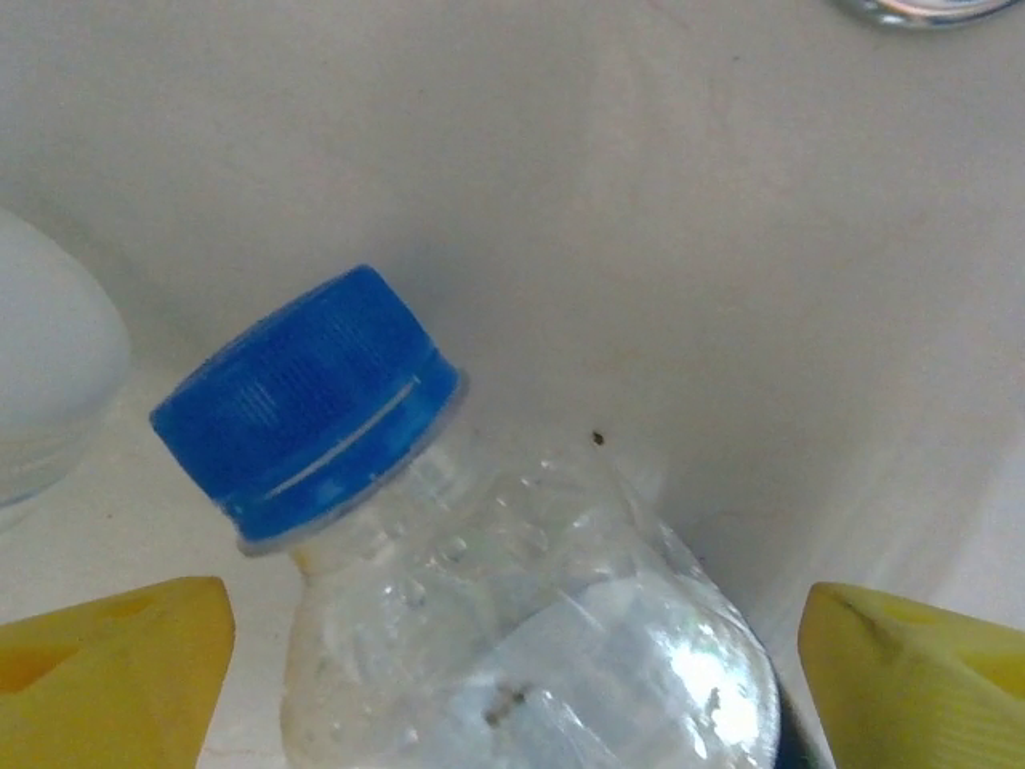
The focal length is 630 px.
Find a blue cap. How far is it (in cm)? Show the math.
Pixel: (305, 401)
Edges: (206, 492), (419, 322)
Size in the image = √((419 − 206)² + (492 − 322)²) = 273 px
Actual size ≈ 2.8 cm
Distance = focal length × actual size ÷ size in the image = 630 × 2.8 ÷ 273 = 6.5 cm
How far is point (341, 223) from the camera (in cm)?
8.9
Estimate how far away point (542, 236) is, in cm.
9.1
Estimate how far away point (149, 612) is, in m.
0.077
